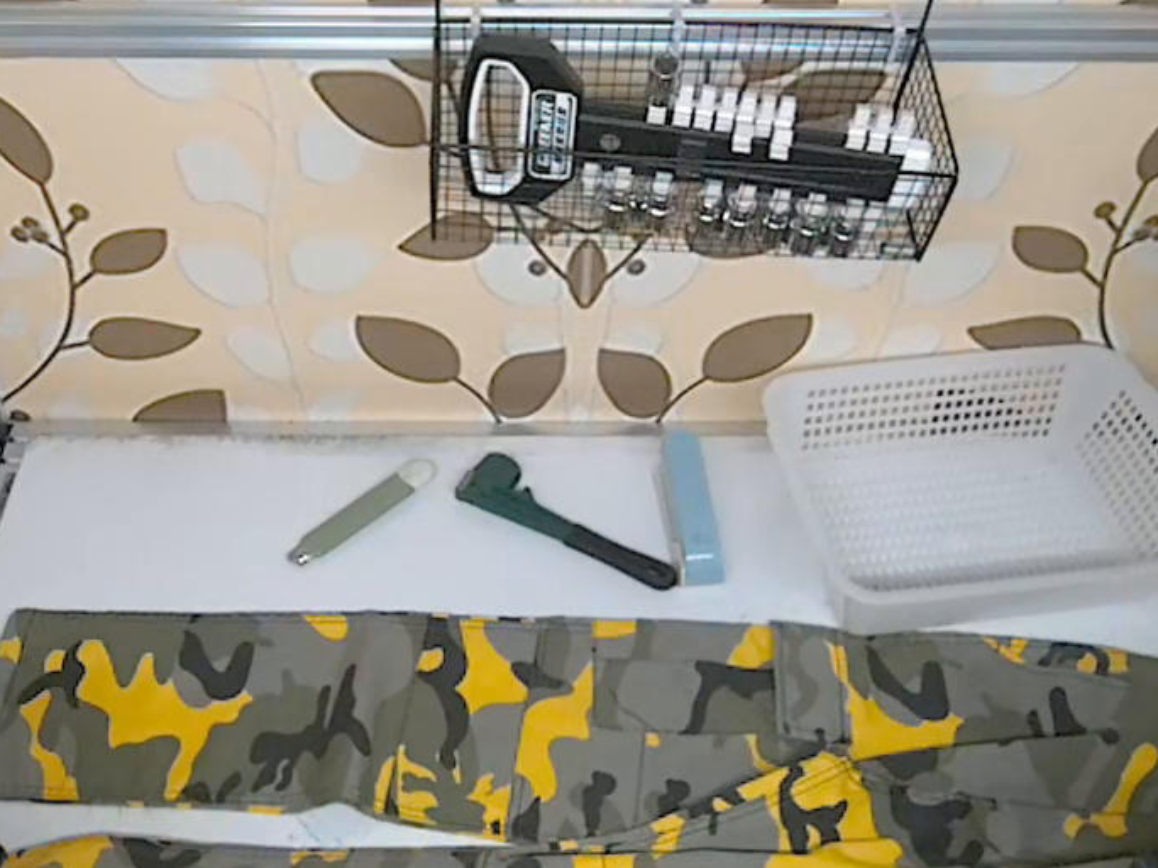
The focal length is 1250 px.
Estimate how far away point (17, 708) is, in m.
1.035
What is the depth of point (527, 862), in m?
0.920
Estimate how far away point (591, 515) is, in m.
1.156
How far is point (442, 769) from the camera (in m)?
0.993
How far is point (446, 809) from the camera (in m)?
0.975
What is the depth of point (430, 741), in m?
1.009
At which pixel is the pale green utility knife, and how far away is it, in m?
(358, 513), 1.164 m
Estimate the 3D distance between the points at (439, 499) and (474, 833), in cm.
34.6
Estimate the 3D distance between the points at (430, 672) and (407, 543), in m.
0.148
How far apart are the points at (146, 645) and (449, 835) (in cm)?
31.5
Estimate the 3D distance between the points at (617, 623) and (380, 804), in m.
0.262
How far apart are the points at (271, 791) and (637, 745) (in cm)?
29.3
